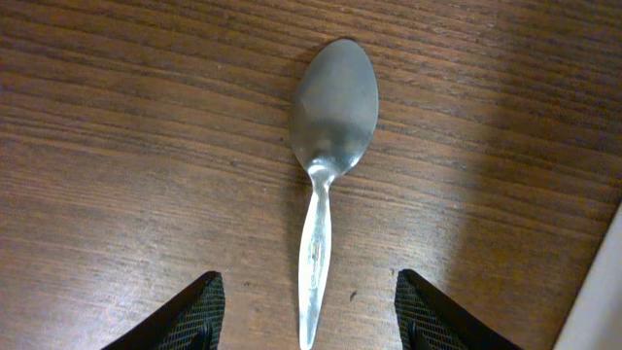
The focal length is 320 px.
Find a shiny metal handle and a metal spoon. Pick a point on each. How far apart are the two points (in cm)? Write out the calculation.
Shiny metal handle: at (314, 261), depth ~ 12.0 cm
Metal spoon: at (335, 101), depth ~ 10.1 cm
Offset across the image ~ 5.6 cm
Depth offset = 12.0 - 10.1 = 1.9 cm
Total distance = sqrt(offset across the image**2 + depth offset**2) = sqrt(5.6**2 + 1.9**2) = 5.9 cm
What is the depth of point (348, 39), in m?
0.104
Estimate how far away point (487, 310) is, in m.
0.137
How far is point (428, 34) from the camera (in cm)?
10.3
